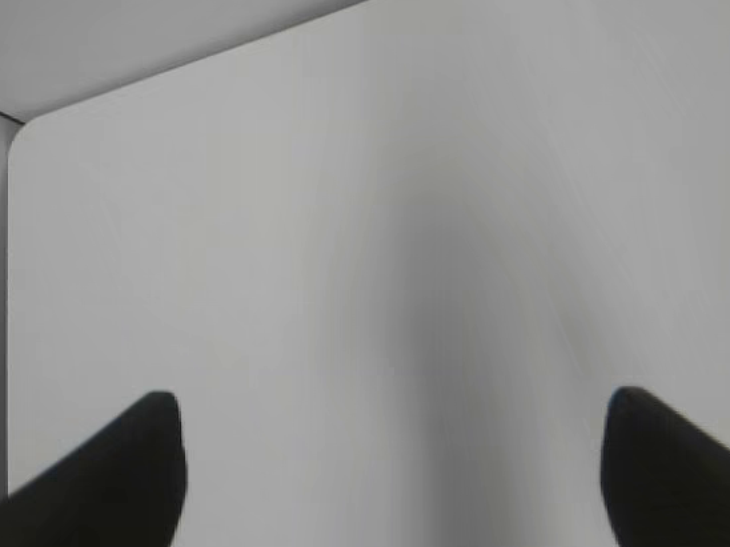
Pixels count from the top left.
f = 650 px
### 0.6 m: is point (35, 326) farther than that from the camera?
No

